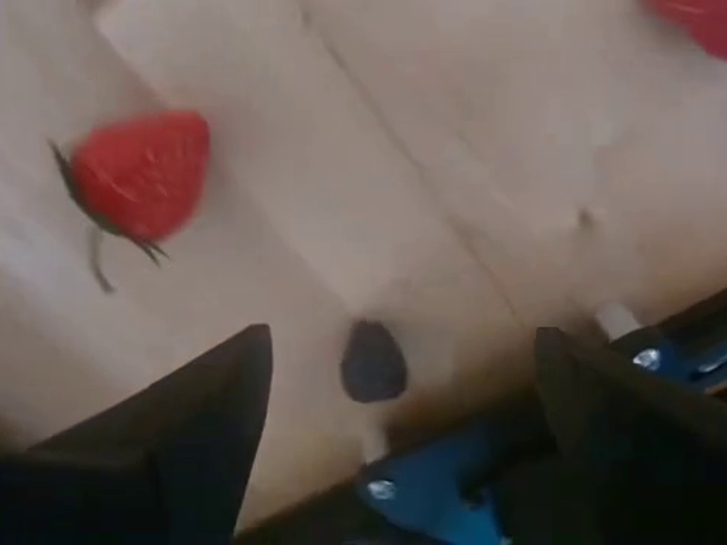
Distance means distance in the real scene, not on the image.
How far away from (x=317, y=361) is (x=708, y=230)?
0.508 feet

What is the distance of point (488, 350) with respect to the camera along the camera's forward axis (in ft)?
0.648

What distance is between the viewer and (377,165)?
15.3cm

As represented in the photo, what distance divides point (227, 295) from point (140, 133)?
0.212 ft

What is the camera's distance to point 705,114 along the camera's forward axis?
0.153 metres

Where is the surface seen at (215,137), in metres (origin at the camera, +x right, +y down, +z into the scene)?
(-0.043, -0.040, 0.144)

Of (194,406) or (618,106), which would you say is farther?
(618,106)

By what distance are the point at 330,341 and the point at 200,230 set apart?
0.211 feet

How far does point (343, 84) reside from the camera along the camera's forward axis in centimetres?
13.9

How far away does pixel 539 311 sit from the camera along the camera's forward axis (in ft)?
0.619

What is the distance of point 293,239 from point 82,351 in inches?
3.62

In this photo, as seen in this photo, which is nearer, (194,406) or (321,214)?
(194,406)

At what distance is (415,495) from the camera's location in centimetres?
19.8

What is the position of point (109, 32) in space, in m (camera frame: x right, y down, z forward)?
(-0.066, -0.062, 0.127)

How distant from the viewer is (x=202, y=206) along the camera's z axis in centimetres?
15.4

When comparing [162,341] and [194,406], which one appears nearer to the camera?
[194,406]

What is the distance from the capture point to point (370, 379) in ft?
0.610

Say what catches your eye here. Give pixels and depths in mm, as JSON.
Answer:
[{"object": "dark berry", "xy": [371, 361], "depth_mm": 183}]
